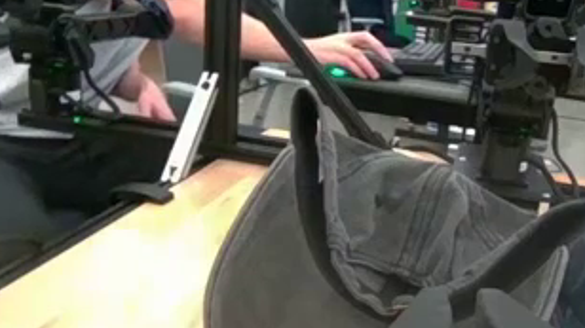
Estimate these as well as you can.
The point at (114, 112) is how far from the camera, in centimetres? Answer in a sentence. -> The camera is separated from the point at (114, 112) by 92.2 cm.
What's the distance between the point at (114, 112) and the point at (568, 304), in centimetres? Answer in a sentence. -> The straight-line distance between the point at (114, 112) and the point at (568, 304) is 71.8 cm.
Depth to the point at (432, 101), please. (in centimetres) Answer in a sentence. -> Along the camera's viewing axis, the point at (432, 101) is 107.9 cm out.
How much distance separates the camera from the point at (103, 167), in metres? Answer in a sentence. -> The estimated depth of the point at (103, 167) from the camera is 0.920 m.
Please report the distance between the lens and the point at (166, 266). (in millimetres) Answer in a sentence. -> From the lens, the point at (166, 266) is about 533 mm away.
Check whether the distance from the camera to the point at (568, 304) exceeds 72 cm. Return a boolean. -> false
